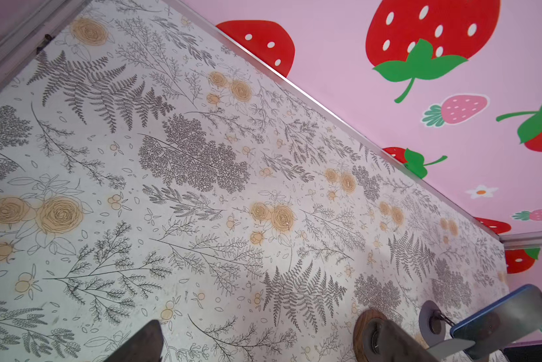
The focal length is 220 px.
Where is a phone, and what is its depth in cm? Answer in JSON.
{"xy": [519, 312], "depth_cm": 36.4}
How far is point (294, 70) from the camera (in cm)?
44.9
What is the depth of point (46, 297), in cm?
22.7
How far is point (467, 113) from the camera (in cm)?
42.4
